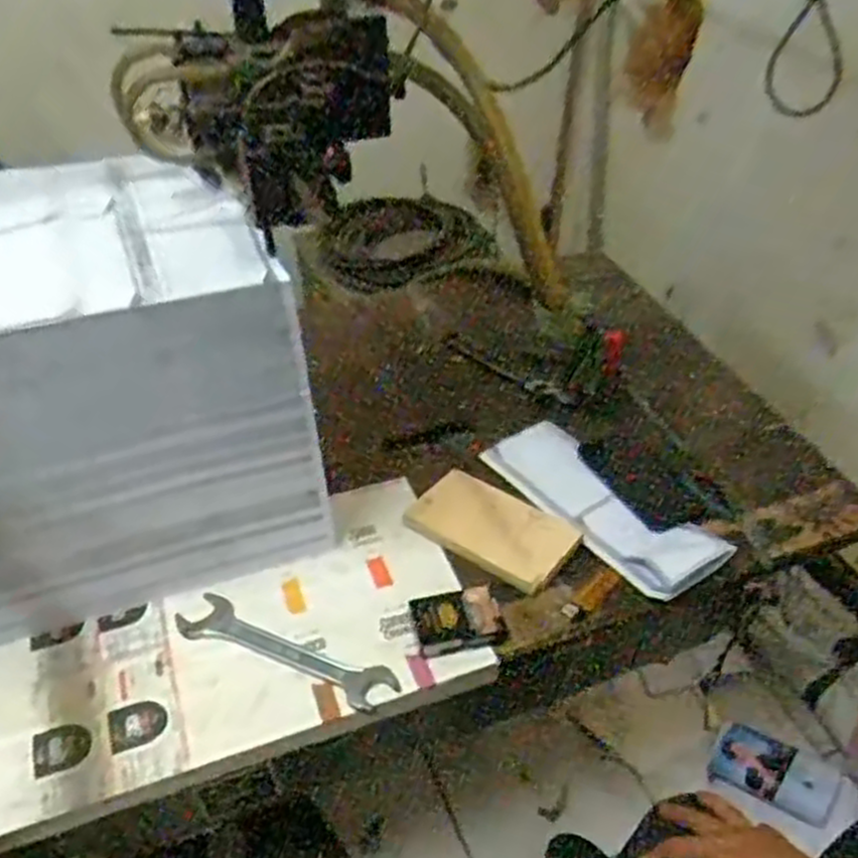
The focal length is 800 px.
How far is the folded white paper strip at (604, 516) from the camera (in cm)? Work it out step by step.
Opposite edges: (498, 441), (703, 580)
Physical size across the line of sight ≈ 29.1 cm
Size in pixels = sqrt((703 - 498)^2 + (580 - 441)^2) = 248 px
Depth = focal length * physical size / size in pixels = 800 * 29.1 / 248 = 93.9 cm
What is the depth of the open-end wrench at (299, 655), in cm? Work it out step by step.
Opposite edges: (176, 614), (369, 696)
Physical size across the line of sight ≈ 21.2 cm
Size in pixels = sqrt((369 - 176)^2 + (696 - 614)^2) = 210 px
Depth = focal length * physical size / size in pixels = 800 * 21.2 / 210 = 80.8 cm
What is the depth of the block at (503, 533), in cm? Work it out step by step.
Opposite edges: (423, 493), (560, 568)
Physical size across the line of sight ≈ 17.8 cm
Size in pixels = sqrt((560 - 423)^2 + (568 - 493)^2) = 156 px
Depth = focal length * physical size / size in pixels = 800 * 17.8 / 156 = 91.3 cm
